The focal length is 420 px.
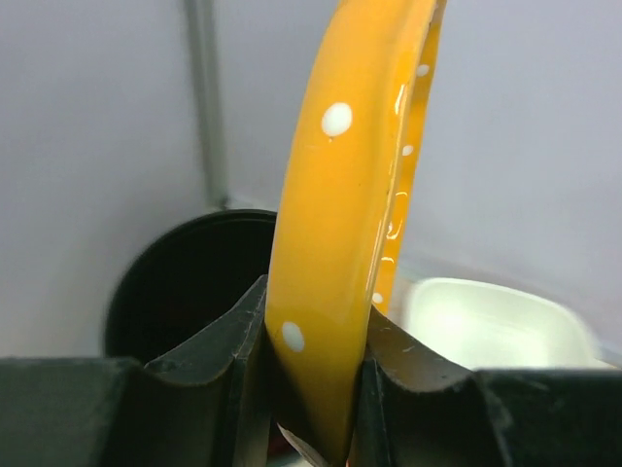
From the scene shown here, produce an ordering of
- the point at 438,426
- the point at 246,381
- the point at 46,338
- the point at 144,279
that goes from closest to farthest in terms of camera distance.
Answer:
1. the point at 438,426
2. the point at 246,381
3. the point at 144,279
4. the point at 46,338

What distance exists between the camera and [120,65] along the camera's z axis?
1.433 feet

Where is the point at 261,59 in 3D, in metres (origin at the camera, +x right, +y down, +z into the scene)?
(-0.065, -0.230, 0.554)

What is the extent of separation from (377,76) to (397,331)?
55mm

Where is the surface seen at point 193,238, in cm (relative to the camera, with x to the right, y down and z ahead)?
(-12.0, 0.5, 42.7)

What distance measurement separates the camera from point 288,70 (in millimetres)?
554

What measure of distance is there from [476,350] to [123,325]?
0.525 meters

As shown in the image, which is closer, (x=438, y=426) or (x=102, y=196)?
(x=438, y=426)

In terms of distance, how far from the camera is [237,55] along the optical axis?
56.5cm

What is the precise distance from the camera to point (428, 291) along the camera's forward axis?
0.631 meters

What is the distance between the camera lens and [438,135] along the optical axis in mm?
541

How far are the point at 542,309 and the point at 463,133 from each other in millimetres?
313

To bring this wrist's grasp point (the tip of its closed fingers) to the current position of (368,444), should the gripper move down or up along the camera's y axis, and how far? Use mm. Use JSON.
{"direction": "down", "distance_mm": 20}

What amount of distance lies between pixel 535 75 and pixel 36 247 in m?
0.548

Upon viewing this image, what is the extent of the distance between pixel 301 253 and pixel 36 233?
16.88 inches

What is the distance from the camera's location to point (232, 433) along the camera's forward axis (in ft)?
0.203

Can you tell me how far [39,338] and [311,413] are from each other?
1.641 ft

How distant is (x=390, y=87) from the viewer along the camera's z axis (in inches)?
2.93

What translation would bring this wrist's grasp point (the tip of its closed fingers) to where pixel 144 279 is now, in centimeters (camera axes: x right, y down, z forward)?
(-15.3, 2.4, 23.9)

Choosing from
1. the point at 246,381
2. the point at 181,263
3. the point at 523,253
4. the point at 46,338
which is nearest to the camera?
the point at 246,381

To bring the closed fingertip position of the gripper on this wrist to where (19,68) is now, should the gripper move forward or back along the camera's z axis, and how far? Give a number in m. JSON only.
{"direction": "forward", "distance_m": 0.182}

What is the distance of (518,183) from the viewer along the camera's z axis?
0.547 m

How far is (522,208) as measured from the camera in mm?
574

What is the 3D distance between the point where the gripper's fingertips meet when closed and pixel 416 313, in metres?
0.509

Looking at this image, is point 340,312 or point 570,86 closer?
point 340,312

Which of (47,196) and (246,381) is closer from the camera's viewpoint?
(246,381)

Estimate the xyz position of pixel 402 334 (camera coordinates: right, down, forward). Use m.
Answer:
(0.020, 0.022, 0.094)
